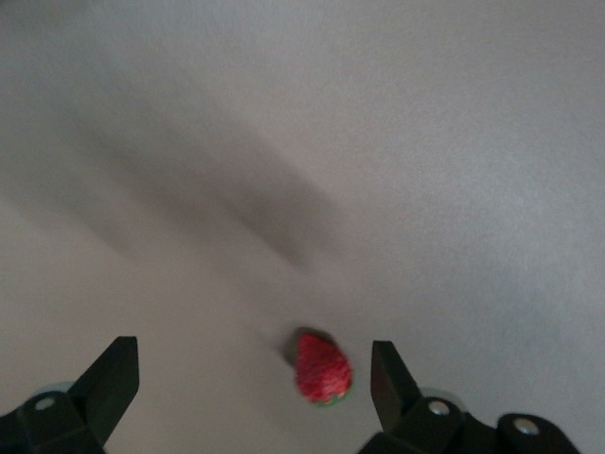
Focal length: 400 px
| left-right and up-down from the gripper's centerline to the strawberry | Right by 3.3 centimeters, then down by 2.4 centimeters. |
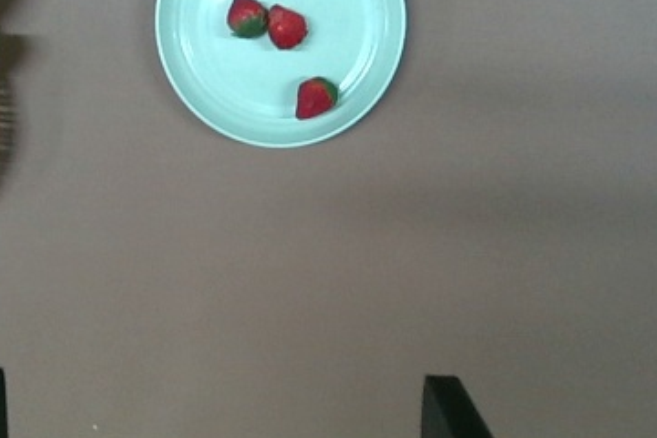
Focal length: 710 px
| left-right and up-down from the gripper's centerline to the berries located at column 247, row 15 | Right by 0.0 centimeters, then up by 13.1 centimeters. |
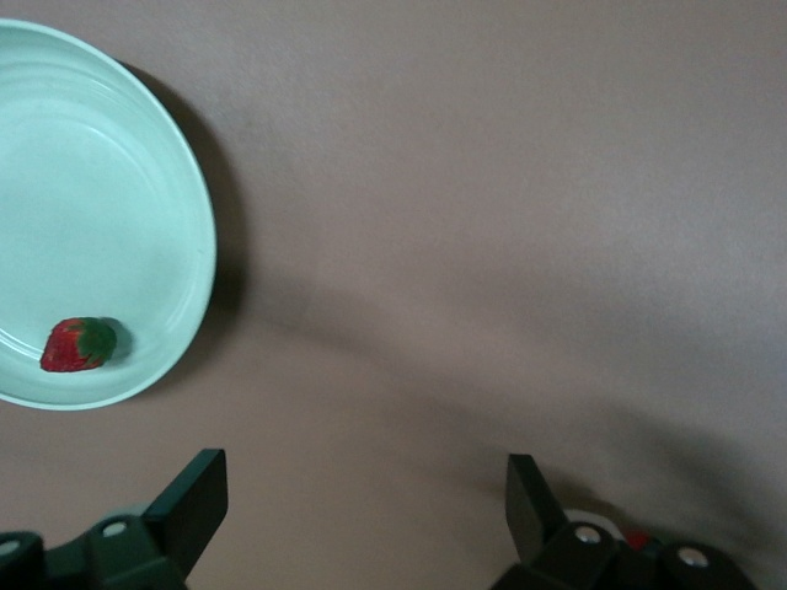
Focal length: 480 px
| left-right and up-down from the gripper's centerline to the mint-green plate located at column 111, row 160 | Left by 14.4 centimeters, then up by 12.9 centimeters. |
